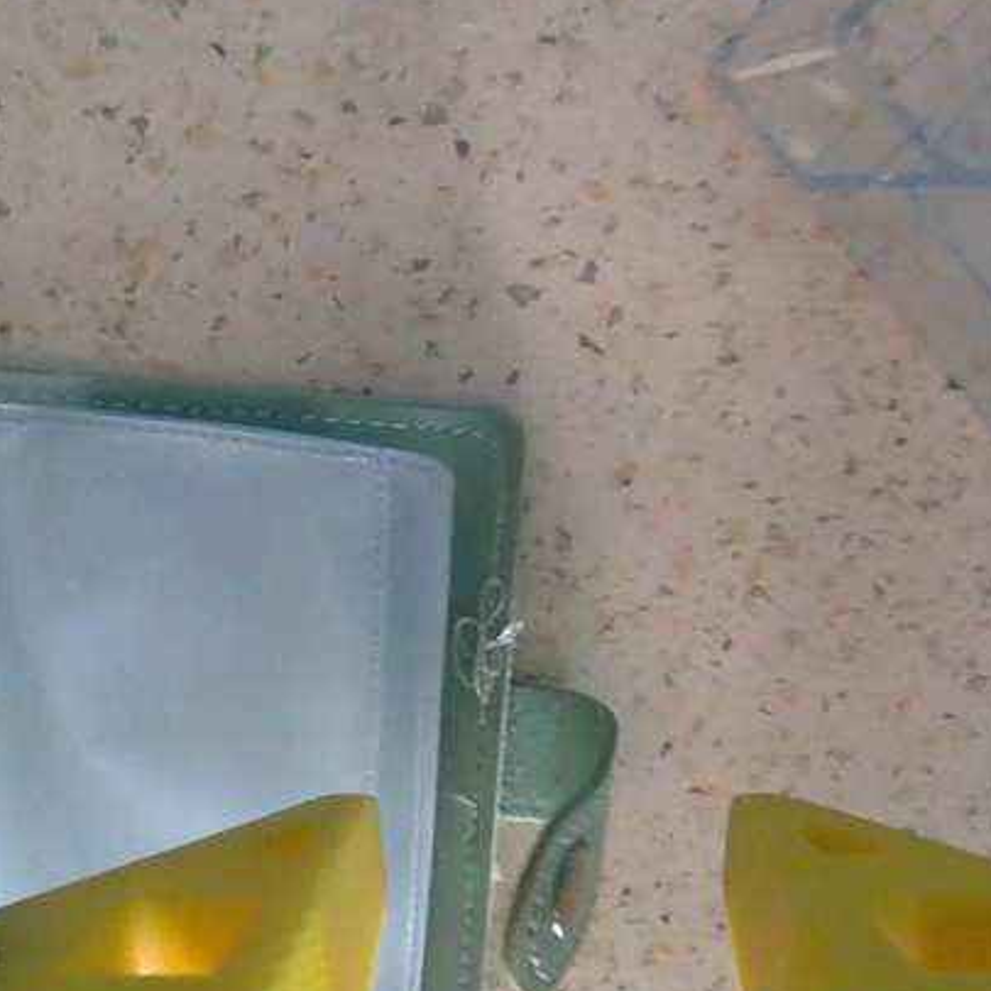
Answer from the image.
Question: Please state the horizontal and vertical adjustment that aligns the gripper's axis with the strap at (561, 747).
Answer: Move the gripper 0.2 cm right and 2.8 cm down.

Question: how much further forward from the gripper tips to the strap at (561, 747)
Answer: I'd say 4.6 cm.

